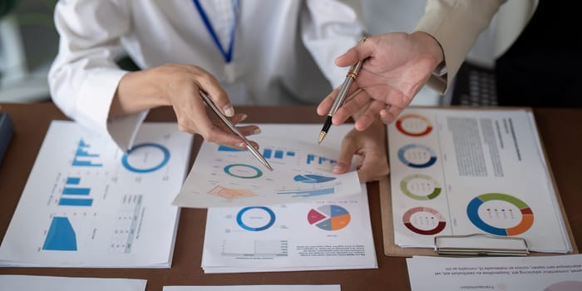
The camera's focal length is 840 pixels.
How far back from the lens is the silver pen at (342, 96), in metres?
Approximately 1.022m
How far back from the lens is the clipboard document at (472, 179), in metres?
Approximately 1.058m
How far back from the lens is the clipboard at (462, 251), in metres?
Approximately 0.977m
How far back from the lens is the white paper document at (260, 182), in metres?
Approximately 0.993m
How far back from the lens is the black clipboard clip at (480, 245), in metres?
Approximately 0.979m
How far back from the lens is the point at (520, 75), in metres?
Approximately 1.343m
